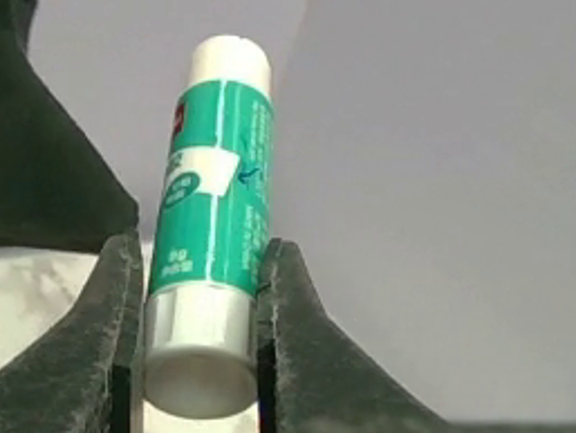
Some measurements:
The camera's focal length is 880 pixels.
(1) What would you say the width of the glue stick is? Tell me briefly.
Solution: Around 1.8 centimeters across.
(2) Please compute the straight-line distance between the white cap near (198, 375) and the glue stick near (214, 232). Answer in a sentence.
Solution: The distance is about 2.3 centimeters.
